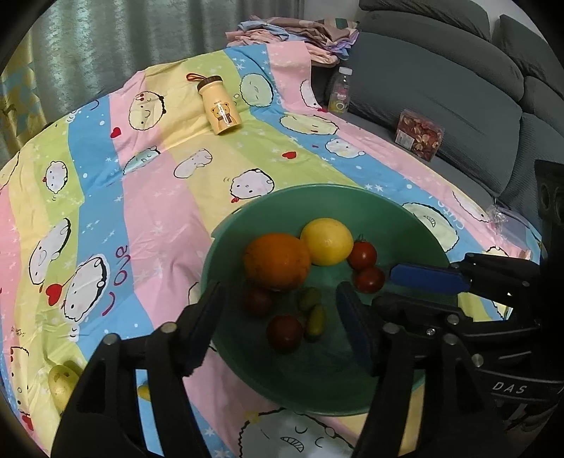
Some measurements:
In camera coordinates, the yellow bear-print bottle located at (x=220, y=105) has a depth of 15.9in.
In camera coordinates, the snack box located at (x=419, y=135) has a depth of 17.0in.
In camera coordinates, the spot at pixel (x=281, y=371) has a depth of 6.2in.
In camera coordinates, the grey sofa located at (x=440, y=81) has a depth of 15.3in.
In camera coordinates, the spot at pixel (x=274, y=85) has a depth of 20.7in.
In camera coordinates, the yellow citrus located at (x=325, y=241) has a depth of 8.3in.
